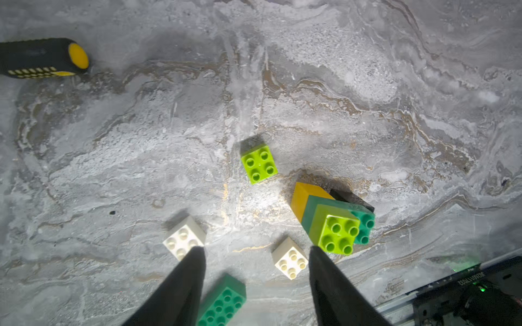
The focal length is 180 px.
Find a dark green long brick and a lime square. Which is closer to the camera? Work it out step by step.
Dark green long brick: pixel (223, 301), depth ≈ 22.0 cm
Lime square: pixel (259, 164), depth ≈ 19.3 cm
Compare the depths: 19.3 < 22.0
Answer: lime square
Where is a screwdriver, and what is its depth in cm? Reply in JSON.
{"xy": [42, 58], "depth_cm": 14.8}
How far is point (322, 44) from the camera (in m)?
0.20
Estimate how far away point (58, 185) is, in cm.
19.3
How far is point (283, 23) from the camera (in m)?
0.19
